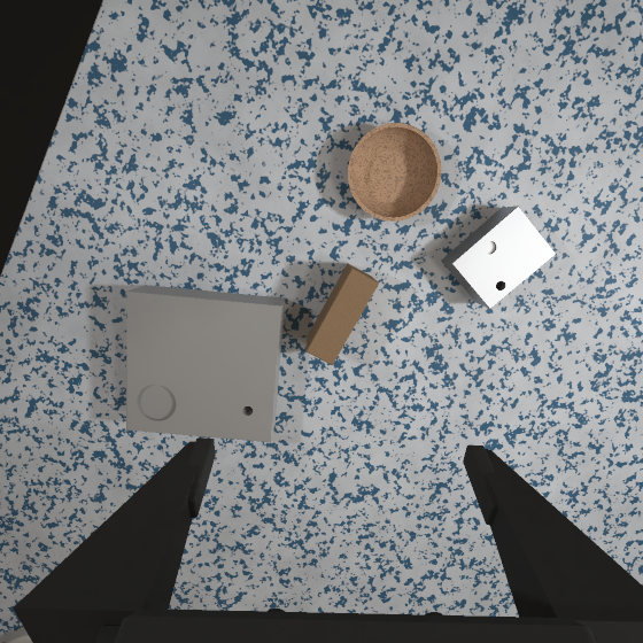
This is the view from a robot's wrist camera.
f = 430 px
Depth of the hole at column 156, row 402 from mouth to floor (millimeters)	4 mm
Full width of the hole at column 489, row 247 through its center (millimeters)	12 mm
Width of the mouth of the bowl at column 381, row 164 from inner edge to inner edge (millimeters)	75 mm
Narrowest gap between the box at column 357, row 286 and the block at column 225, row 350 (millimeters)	25 mm
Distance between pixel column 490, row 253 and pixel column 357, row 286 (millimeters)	127 mm
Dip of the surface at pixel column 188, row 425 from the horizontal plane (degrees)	0 deg
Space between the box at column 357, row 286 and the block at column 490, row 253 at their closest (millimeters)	69 mm
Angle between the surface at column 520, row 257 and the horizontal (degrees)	0 deg
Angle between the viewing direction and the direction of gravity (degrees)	12 deg
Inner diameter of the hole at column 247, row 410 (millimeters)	10 mm
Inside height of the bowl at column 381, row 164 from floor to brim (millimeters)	26 mm
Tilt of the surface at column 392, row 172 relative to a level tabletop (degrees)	0 deg
